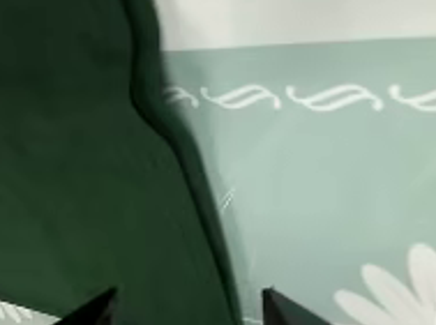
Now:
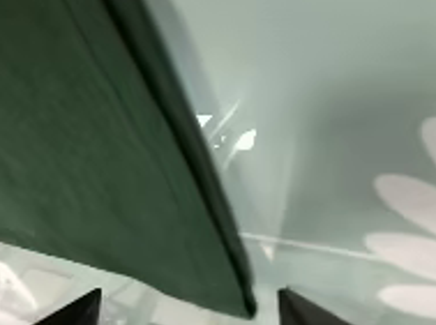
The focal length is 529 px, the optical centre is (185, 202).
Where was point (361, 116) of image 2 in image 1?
[329, 249]
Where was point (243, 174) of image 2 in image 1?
[252, 273]
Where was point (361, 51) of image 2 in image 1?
[331, 217]
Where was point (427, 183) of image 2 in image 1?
[364, 289]
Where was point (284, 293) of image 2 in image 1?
on the gripper
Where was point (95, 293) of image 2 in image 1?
on the gripper
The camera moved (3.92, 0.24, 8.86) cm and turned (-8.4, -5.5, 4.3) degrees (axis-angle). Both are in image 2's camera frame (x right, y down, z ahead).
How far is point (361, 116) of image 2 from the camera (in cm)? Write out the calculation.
In image 1: (329, 249)
Lens distortion: small
Corrected for the turn = (329, 249) rotated by (8.4, 5.5, -4.3) degrees = (385, 158)
Disparity in y = 158 - 116 = 42 px
Pixels from centre = 158 - 202 = -44 px
Depth = (focal length · move down - pixels from centre · move ahead) / disparity = (529 · 0.24 - (-44) · 8.86) / 42 = (126.96 - (-389.84)) / 42 = 516.8 / 42 = 12.3 cm
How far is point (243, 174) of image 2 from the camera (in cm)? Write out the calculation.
In image 1: (252, 273)
Lens distortion: small
Corrected for the turn = (252, 273) rotated by (8.4, 5.5, -4.3) degrees = (306, 188)
Disparity in x = 306 - 243 = 63 px
Pixels from centre = 306 - 185 = 121 px
Depth = (focal length · move right - pixels from centre · move ahead) / disparity = (529 · 3.92 - 121 · 8.86) / 63 = (2073.68 - 1072.06) / 63 = 1001.62 / 63 = 15.9 cm
